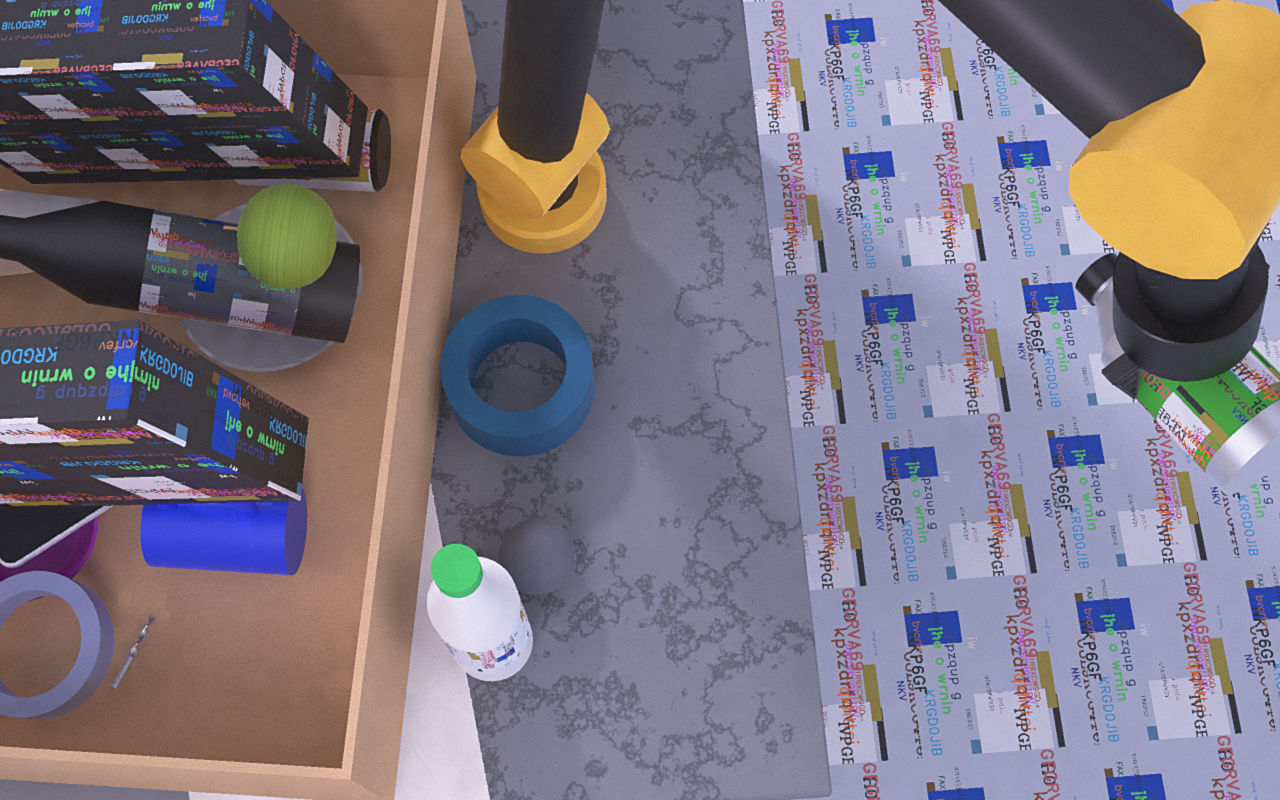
Find the depth of the bottle at pixel (478,613). (Unit: inches) A rough figure will do. Approximately 39 inches
Between point (1160,257) and the ball at pixel (537,555), what's closest to the camera? Point (1160,257)
Check whether the distance from the camera to point (1265,348) exceeds 40 inches. Yes
Say the depth of point (919,402). (Unit: inches) A rough figure will do. Approximately 81 inches
Depth of point (536,151) from the viewer? (Unit: inches) A rough figure will do. Approximately 45 inches
Looking at this photo, what's the depth of point (485,749)? (Unit: inches) A rough figure will do. Approximately 45 inches
